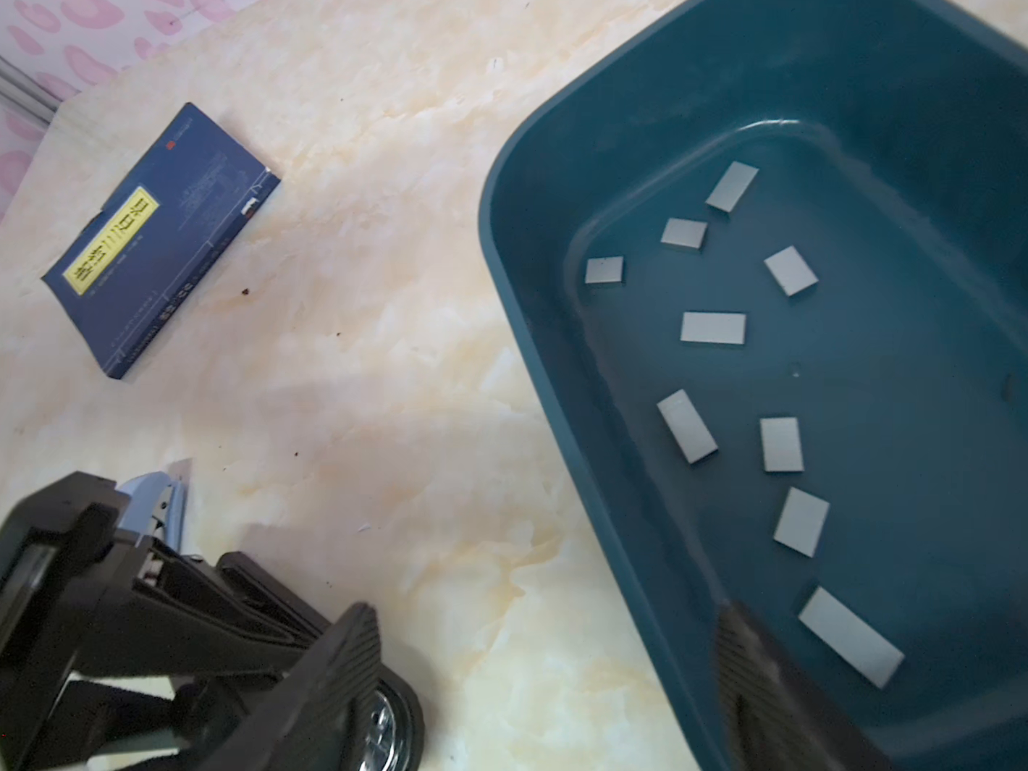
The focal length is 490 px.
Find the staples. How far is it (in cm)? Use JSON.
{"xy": [713, 326], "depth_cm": 20.2}
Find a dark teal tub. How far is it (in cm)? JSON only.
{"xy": [941, 51], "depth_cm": 15.3}
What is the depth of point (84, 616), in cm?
13.3
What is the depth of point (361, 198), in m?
0.33
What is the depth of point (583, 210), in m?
0.24
